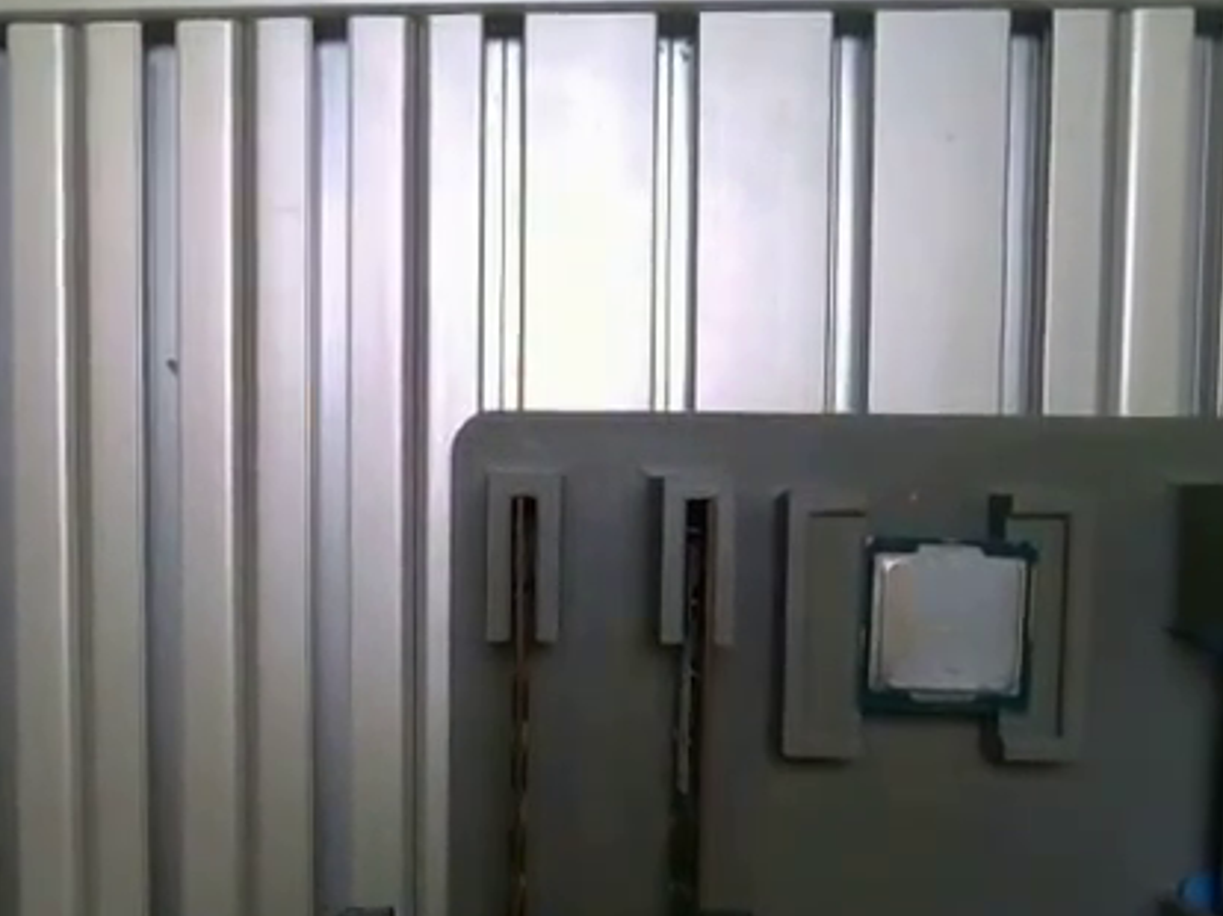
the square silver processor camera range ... 24.6 centimetres
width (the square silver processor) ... 3.3 centimetres
